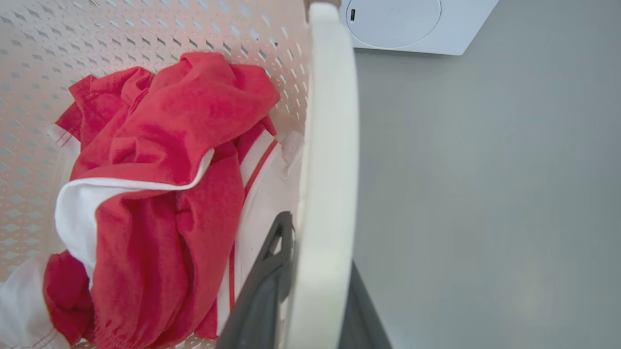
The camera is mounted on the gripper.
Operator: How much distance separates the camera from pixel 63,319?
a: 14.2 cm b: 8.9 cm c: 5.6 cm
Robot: a
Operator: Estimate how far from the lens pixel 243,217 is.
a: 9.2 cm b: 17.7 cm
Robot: b
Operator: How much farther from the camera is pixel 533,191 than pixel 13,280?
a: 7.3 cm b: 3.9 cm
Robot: a
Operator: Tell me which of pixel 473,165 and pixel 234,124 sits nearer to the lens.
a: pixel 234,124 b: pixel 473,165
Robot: a
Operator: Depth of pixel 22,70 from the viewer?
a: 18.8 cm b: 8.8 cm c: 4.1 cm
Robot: a
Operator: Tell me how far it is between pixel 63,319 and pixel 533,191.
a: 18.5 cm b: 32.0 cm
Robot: b
